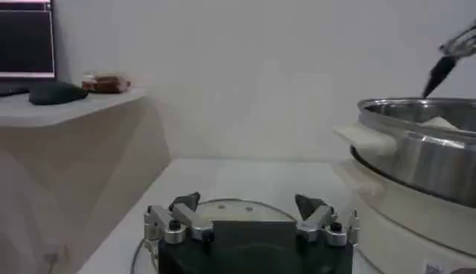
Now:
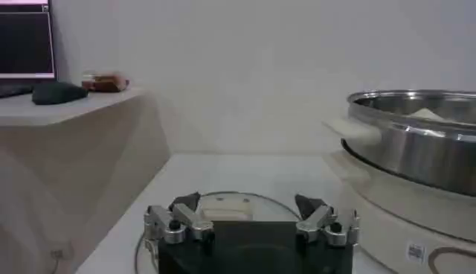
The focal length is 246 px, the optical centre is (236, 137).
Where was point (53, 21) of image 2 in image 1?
[55, 19]
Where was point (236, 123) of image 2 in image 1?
[238, 128]
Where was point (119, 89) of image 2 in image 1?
[120, 90]
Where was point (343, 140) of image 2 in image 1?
[352, 148]
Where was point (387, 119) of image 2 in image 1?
[403, 128]
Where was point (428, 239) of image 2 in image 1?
[447, 258]
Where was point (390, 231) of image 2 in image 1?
[403, 246]
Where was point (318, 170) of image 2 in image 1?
[323, 178]
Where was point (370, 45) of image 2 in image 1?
[377, 51]
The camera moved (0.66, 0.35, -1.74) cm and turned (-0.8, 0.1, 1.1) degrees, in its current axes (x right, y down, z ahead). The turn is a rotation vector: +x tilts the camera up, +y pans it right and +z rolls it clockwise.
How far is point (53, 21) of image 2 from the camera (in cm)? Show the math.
Match in image 1: (55, 19)
Lens distortion: small
Without the rotation = (55, 19) rotated by (0.8, -0.1, -1.1) degrees = (51, 18)
Disparity in y = 18 − 21 = -3 px, too small to triangulate
Estimated depth ≈ 69.0 cm
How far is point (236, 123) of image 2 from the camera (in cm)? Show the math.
Match in image 1: (238, 128)
Lens distortion: small
Without the rotation = (238, 128) rotated by (0.8, -0.1, -1.1) degrees = (237, 125)
Disparity in y = 125 − 123 = 2 px, too small to triangulate
Estimated depth ≈ 73.4 cm
